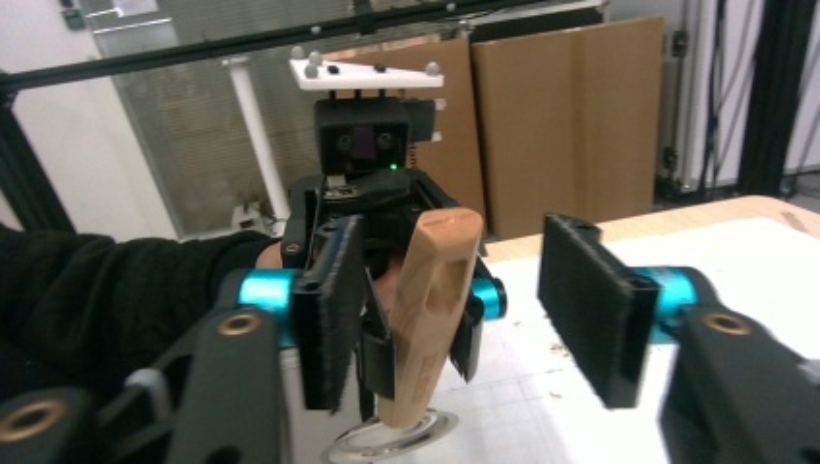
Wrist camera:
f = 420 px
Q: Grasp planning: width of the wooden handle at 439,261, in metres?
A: about 0.018 metres
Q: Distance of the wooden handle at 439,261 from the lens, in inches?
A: about 4.4 inches
